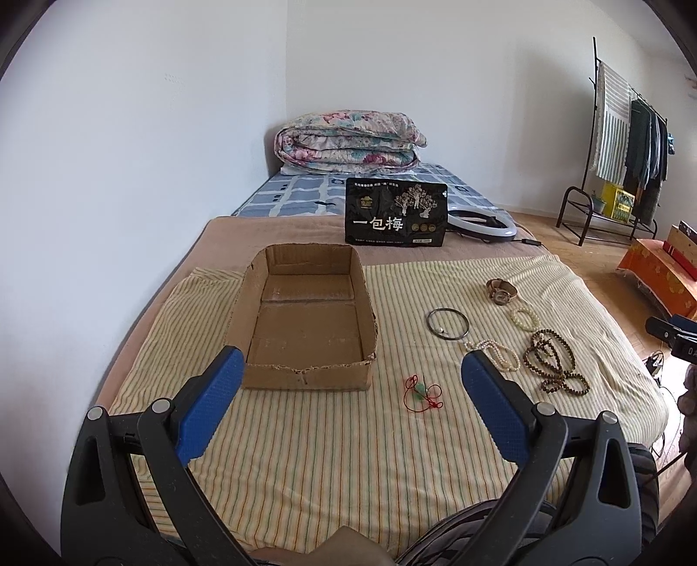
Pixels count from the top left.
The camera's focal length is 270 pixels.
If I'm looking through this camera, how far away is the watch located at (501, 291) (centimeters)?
43.2 cm.

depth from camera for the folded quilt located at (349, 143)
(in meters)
1.202 m.

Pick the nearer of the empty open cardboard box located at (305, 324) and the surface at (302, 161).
The empty open cardboard box located at (305, 324).

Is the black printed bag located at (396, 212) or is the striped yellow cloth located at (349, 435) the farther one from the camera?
The black printed bag.

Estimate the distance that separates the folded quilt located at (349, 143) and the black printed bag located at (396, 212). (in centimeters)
79.8 cm.

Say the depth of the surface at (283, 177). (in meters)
1.260 m.

